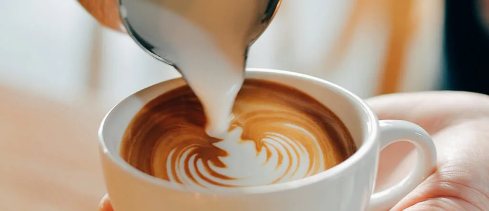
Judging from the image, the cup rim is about 0.096 m long.
